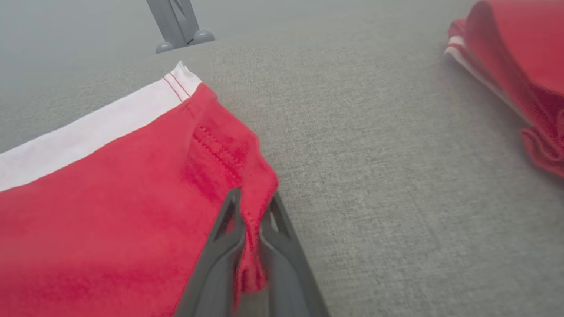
With point x=222, y=124 as zero, what's the depth of point x=319, y=78?
50 mm
Give the depth of point x=177, y=157 relative to the camera.
140 mm
Point x=75, y=182 — depth?
139 mm
How far is point x=457, y=84 away from point x=391, y=95?
35 mm
What's the camera depth reading for point x=477, y=208?
120 mm
